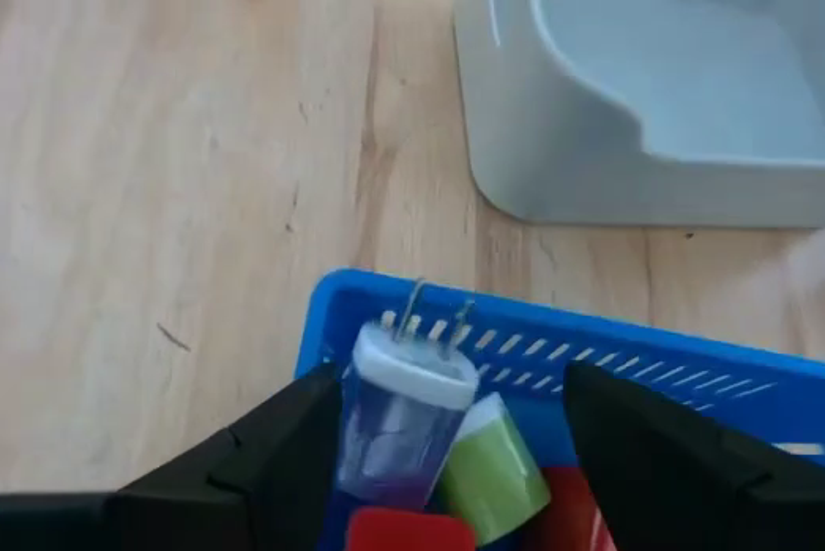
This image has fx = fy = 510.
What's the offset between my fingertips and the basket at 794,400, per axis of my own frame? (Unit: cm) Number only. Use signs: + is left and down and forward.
[-10.4, 2.5, 3.2]
